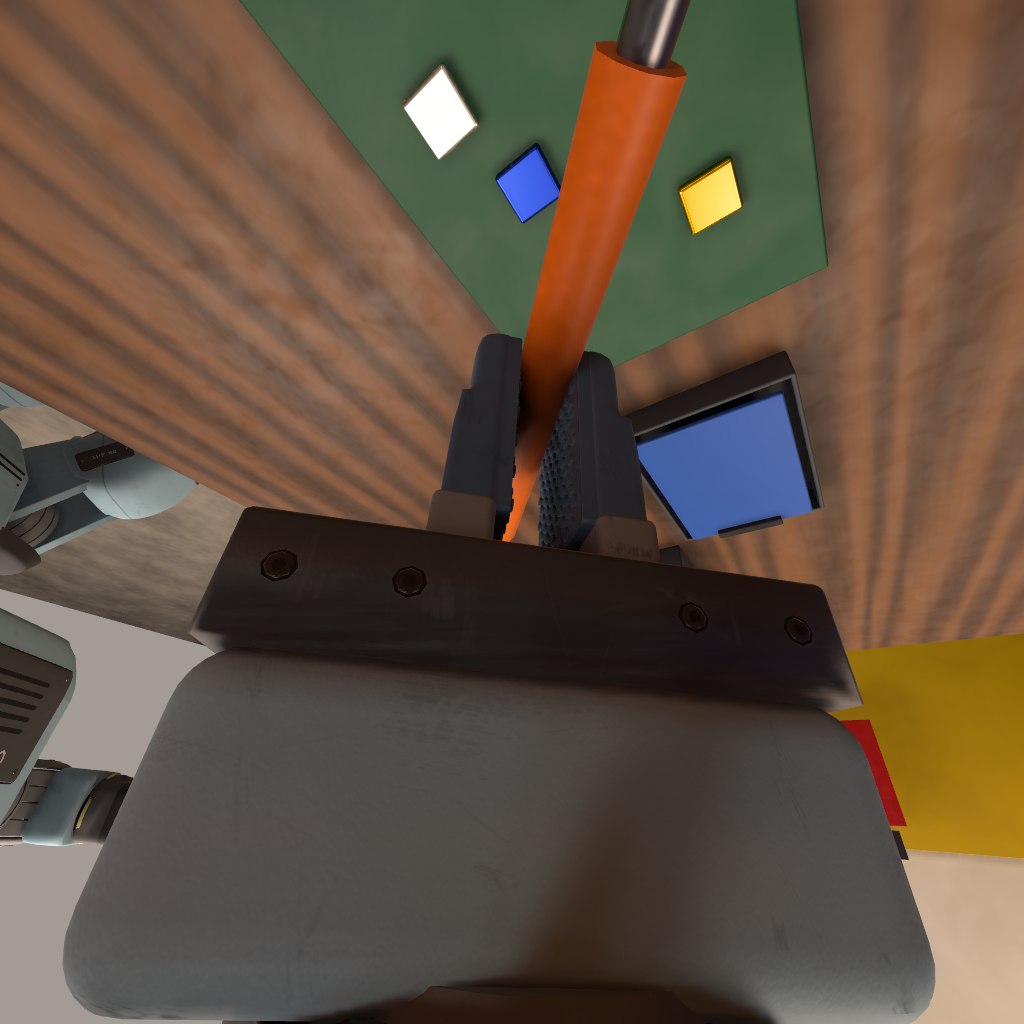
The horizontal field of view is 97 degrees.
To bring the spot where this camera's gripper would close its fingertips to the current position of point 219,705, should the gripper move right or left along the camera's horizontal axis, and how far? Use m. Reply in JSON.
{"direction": "left", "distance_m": 0.039}

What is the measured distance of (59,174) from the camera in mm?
269

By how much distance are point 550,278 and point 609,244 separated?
0.01 metres

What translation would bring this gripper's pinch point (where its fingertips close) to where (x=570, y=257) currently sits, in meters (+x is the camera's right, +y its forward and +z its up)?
(0.005, -0.046, 0.014)

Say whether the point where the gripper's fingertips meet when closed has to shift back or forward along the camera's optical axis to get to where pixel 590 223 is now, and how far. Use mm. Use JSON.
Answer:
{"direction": "back", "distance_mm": 51}

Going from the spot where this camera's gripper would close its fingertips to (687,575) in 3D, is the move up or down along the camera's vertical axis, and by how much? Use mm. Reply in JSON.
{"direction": "down", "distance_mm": 43}

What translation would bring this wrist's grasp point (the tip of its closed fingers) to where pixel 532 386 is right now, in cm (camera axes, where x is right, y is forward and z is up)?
(-0.1, -2.0, -0.2)

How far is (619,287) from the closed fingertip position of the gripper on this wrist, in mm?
213

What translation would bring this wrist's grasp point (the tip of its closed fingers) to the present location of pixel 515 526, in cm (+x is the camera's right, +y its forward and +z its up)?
(-0.5, 3.8, -3.8)

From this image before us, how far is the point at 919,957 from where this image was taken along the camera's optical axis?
0.05 meters

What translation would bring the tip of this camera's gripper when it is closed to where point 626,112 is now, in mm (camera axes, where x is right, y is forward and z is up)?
(10, -64, 25)

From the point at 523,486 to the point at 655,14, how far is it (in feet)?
0.33

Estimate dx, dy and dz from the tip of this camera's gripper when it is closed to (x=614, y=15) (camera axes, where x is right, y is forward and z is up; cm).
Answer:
(3.9, 6.7, 18.4)

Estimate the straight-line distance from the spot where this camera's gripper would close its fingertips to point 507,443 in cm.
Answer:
4.1

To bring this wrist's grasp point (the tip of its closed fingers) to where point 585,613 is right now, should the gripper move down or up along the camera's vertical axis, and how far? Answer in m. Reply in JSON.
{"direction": "down", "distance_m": 0.047}

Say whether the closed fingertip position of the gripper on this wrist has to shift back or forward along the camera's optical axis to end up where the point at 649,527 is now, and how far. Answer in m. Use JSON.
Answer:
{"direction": "back", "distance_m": 0.044}

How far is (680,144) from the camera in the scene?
230 millimetres

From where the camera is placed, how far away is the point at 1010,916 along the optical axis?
7.260 feet

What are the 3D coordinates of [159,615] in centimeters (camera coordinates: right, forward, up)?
(-289.6, 366.3, -85.0)
